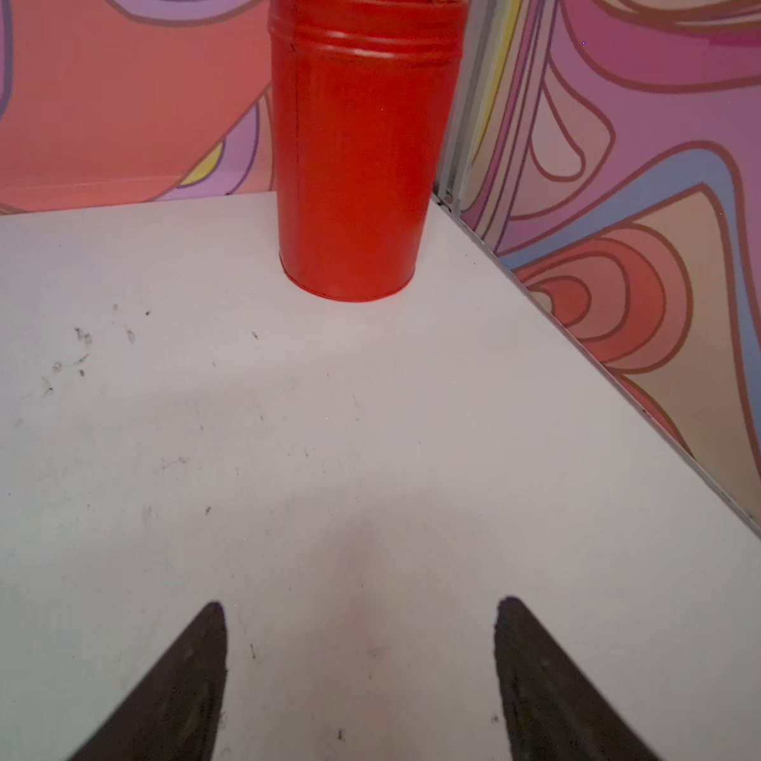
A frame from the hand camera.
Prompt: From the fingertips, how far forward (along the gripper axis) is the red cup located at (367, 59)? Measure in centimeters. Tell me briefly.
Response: Something like 20.2 centimeters.

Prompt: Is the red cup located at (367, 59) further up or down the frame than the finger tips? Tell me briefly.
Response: In the frame, the red cup located at (367, 59) appears further up.

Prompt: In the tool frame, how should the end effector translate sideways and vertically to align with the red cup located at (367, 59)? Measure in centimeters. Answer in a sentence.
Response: The alignment correction needed for the red cup located at (367, 59) in gripper coordinates is 0.2 centimeters to the left and 12.8 centimeters up.

